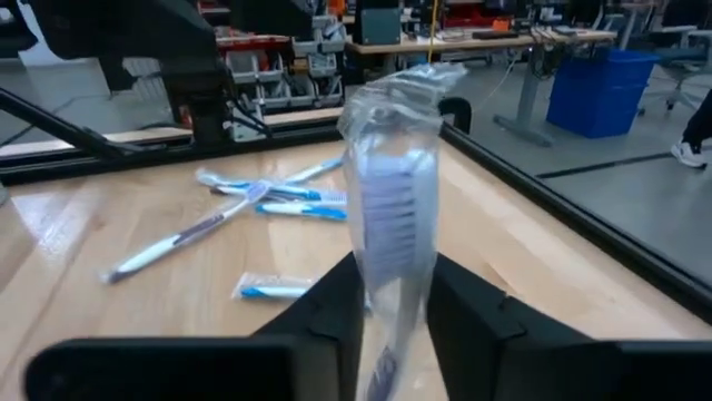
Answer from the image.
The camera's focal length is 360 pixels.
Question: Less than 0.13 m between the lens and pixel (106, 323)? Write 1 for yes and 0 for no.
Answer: 0

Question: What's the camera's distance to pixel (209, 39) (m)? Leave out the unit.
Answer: 0.13

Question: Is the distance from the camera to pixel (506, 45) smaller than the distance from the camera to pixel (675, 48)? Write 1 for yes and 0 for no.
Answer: 1

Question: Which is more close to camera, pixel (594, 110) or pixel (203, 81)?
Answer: pixel (203, 81)

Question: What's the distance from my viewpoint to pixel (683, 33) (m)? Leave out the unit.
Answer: 3.19

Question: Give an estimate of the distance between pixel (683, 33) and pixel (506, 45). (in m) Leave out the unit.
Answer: 2.30

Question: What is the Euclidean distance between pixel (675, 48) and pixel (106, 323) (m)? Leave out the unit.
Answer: 4.41

